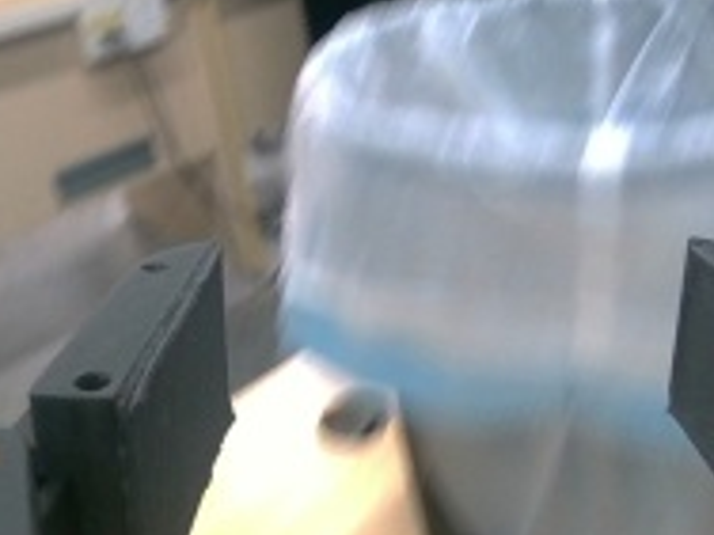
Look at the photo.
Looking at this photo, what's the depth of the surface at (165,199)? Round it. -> approximately 81 in
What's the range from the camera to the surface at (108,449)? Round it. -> approximately 3 in
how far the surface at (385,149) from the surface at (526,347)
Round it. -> approximately 3 in
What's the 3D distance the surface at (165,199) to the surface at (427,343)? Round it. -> approximately 73 in
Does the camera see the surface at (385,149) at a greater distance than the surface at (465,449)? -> nope
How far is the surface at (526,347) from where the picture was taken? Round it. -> approximately 10 in
